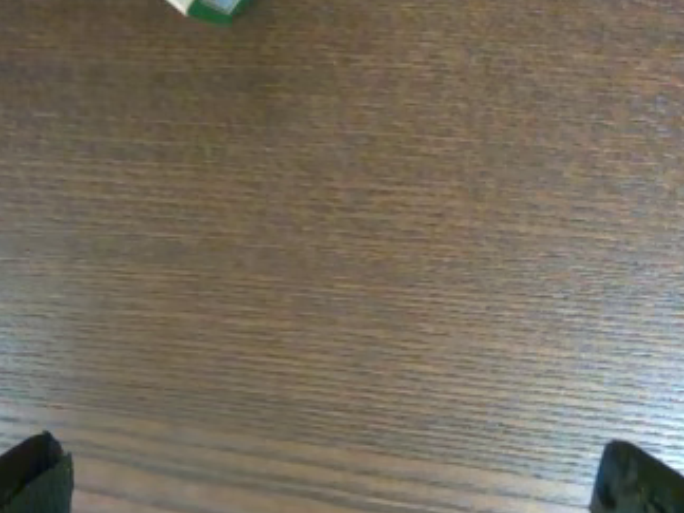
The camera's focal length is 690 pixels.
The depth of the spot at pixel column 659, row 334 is 18 centimeters.
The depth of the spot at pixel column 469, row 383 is 19 centimeters.
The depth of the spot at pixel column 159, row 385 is 20 centimeters.
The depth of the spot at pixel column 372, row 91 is 17 centimeters.
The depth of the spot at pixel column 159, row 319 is 19 centimeters.
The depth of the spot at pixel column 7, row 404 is 20 centimeters.
